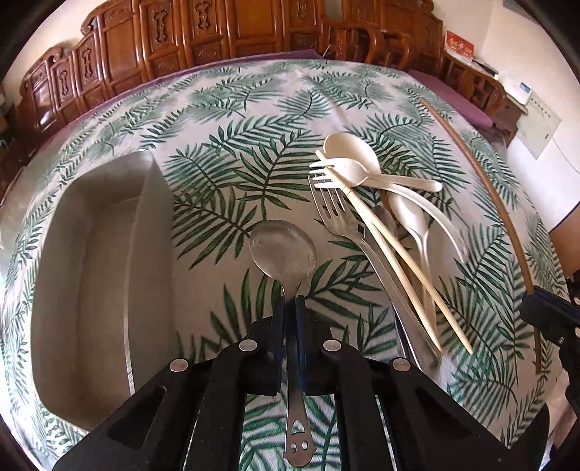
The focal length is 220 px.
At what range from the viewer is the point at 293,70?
360 mm

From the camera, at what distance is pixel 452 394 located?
0.11 m

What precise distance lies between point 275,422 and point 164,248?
14.2 cm

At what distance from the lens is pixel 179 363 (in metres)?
0.07

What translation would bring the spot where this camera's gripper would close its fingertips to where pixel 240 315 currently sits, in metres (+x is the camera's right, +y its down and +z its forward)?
(-0.032, 0.011, 0.009)

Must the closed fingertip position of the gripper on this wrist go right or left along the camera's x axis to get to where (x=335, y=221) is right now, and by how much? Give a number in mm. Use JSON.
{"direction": "right", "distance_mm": 37}

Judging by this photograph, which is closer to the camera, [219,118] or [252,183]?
[252,183]

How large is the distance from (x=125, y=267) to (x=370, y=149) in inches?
9.81

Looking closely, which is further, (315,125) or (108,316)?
(315,125)

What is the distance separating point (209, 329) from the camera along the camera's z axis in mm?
134

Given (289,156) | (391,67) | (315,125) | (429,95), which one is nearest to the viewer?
(289,156)

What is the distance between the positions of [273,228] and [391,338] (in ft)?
0.37

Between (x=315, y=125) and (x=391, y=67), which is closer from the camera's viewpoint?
(x=315, y=125)

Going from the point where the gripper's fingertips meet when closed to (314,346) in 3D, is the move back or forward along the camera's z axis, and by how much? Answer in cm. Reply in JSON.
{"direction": "back", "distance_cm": 5.0}

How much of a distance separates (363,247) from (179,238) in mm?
145

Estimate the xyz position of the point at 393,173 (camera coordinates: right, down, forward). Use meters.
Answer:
(0.109, -0.077, 0.208)

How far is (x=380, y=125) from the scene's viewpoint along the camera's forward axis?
256mm

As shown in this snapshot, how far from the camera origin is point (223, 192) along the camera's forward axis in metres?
0.19

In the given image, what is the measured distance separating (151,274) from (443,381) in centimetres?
21.6

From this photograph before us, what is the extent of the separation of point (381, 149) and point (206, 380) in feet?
0.87

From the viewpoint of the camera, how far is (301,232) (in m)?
0.15

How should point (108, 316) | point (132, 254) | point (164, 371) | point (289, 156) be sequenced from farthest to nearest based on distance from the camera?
point (289, 156) > point (108, 316) > point (132, 254) > point (164, 371)

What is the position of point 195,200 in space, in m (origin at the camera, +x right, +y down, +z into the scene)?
(-0.085, -0.042, 0.186)

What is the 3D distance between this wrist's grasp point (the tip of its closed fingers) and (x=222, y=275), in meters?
0.05

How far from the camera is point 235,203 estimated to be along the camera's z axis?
183mm

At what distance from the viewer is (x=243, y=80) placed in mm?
331

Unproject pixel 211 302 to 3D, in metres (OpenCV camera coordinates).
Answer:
(-0.054, 0.038, 0.143)
